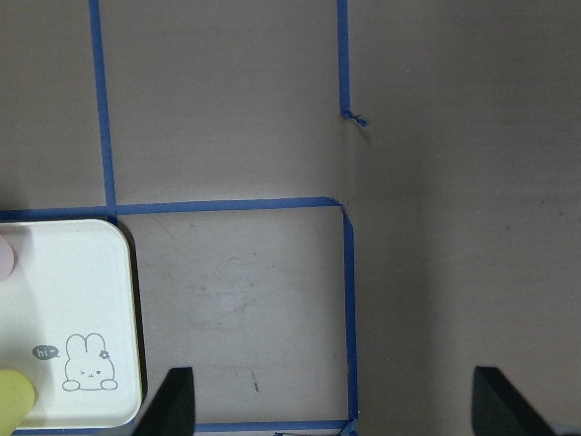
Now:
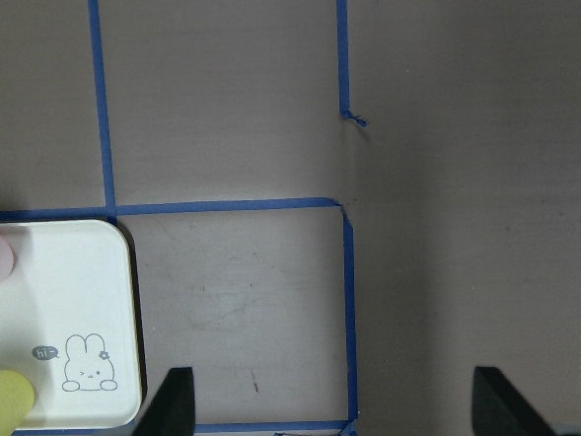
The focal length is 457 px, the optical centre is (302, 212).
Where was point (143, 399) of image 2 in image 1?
[143, 399]
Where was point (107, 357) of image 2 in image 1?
[107, 356]
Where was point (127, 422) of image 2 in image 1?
[127, 422]
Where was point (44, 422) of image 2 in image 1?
[44, 422]
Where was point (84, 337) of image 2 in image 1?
[84, 337]
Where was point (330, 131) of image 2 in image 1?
[331, 131]
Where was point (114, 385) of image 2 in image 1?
[115, 384]
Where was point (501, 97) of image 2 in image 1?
[501, 97]
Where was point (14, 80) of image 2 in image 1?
[15, 80]
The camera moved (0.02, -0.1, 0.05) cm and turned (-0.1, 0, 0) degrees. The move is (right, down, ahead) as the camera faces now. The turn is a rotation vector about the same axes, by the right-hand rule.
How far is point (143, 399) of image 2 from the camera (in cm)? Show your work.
Match in image 1: (143, 399)
Lens distortion: small
Corrected for the turn = (143, 399) rotated by (0.1, 0, 0) degrees = (143, 398)
Parallax in y = 398 - 399 = -1 px, too small to triangulate
Depth by eye ≈ 48.9 cm
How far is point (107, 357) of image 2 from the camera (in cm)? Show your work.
Match in image 1: (107, 356)
Lens distortion: small
Corrected for the turn = (107, 356) rotated by (0.1, 0, 0) degrees = (107, 355)
Parallax in y = 355 - 357 = -2 px, too small to triangulate
Depth by eye ≈ 48.2 cm
